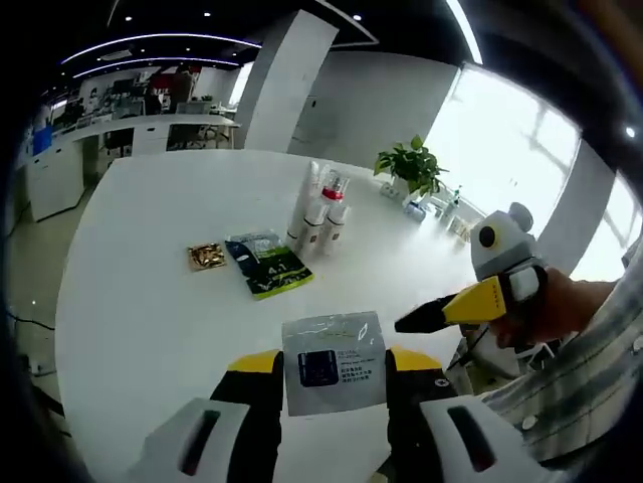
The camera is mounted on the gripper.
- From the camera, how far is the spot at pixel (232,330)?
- 24.0 centimeters, roughly.
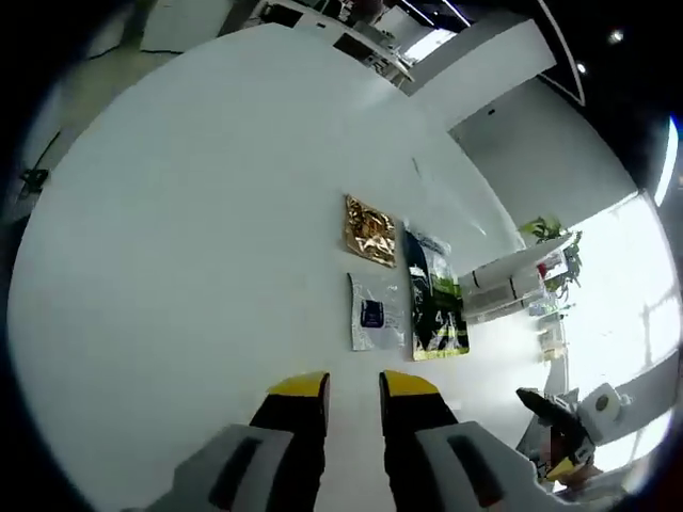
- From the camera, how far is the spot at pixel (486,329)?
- 32.5 centimeters, roughly.
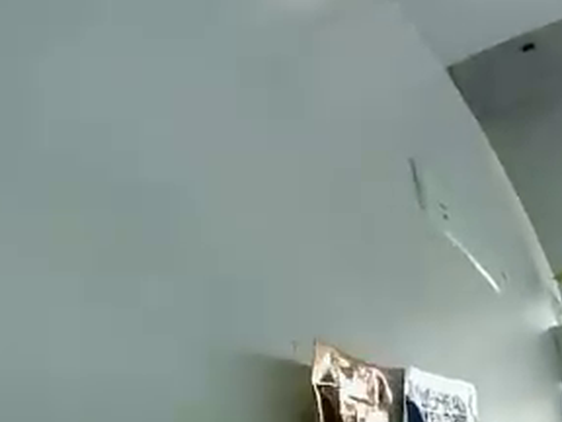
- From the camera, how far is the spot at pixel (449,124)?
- 57.4 centimeters, roughly.
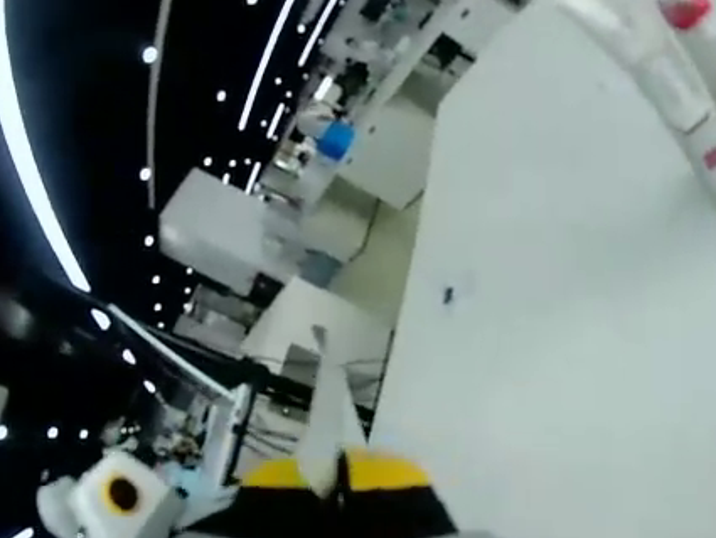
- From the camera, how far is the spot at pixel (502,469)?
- 24.0 centimeters, roughly.
